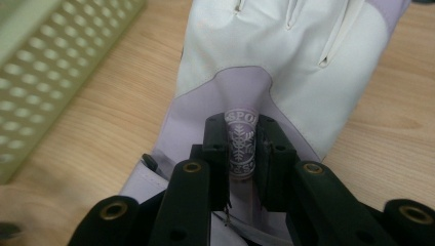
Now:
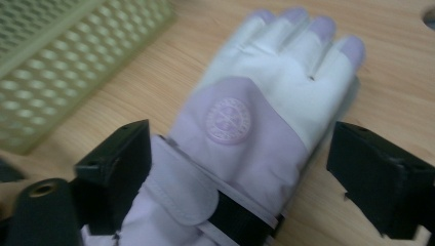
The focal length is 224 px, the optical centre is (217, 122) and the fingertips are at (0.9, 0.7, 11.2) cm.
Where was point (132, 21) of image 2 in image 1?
[109, 5]
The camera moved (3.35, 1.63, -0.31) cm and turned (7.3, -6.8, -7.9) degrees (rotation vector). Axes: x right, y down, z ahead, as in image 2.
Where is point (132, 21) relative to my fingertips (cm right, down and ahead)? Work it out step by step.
Match in image 1: (109, 5)
Lens distortion: small
Corrected for the turn = (109, 5) rotated by (-7.3, 6.8, 7.9) degrees = (158, 33)
Shift in x = 158 − 132 = 26 px
Pixels from centre = 158 − 217 = -59 px
Depth = (focal length × move right − pixels from centre × move ahead) ÷ shift = (224 × 3.35 − (-59) × (-0.31)) ÷ 26 = (750.4 − 18.29) ÷ 26 = 732.11 ÷ 26 = 28.2 cm
Right of the camera ≈ -10.7 cm
Down from the camera ≈ -12.9 cm
Offset = (right, down, depth) − fingertips = (-10.7, -12.9, 28.2) − (0.9, 0.7, 11.2) = (-11.6, -13.6, 17.0) cm
Would the fingertips close on that exact spot? no
